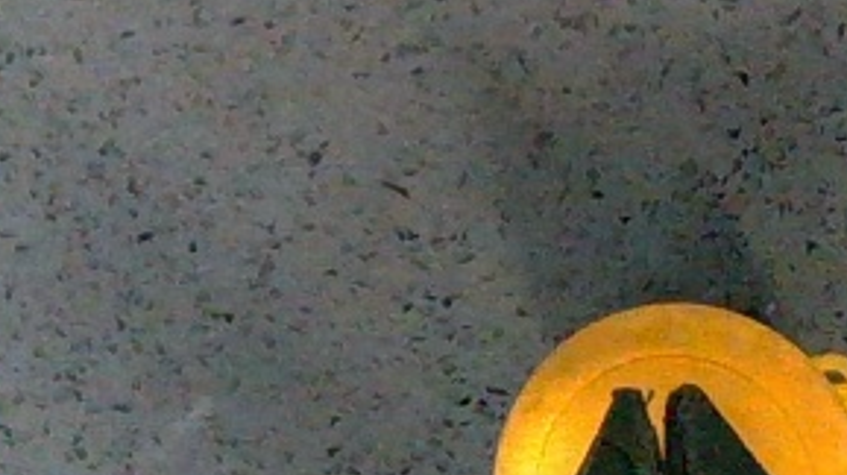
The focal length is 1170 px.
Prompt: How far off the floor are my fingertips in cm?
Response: 9 cm.

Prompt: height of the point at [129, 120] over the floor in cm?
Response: 0 cm.

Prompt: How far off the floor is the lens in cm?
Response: 19 cm.

